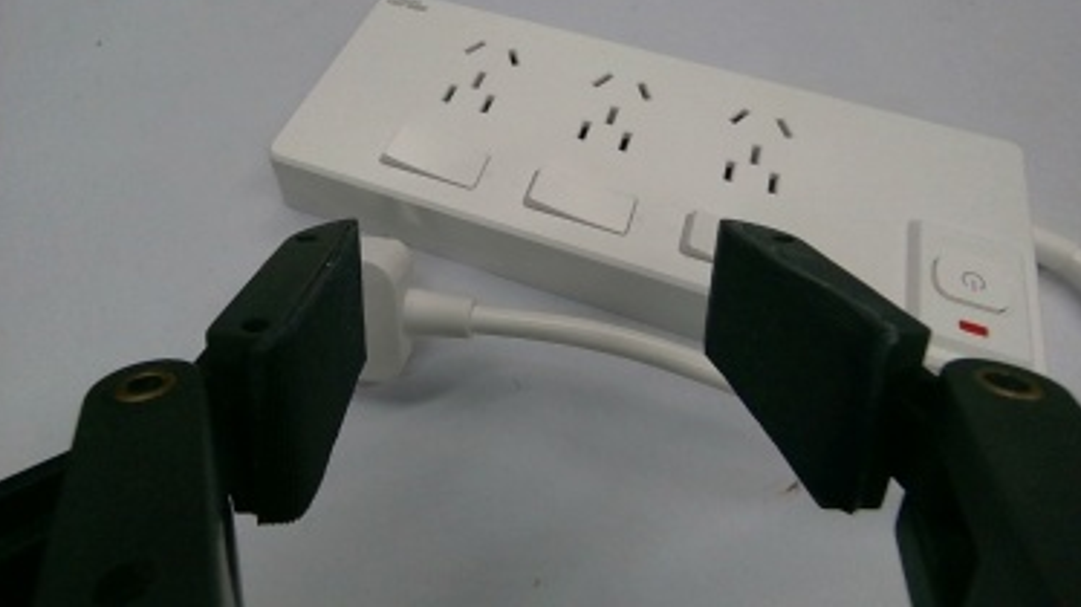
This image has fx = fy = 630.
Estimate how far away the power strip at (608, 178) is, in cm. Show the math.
True size ≈ 21.3 cm
Opposite edges: (305, 101), (1036, 287)
Apparent size = √((1036 − 305)² + (287 − 101)²) = 754 px
Distance = focal length × true size ÷ apparent size = 630 × 21.3 ÷ 754 = 17.8 cm
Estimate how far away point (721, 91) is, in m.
0.202
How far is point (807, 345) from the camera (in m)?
0.084
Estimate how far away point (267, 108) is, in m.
0.232
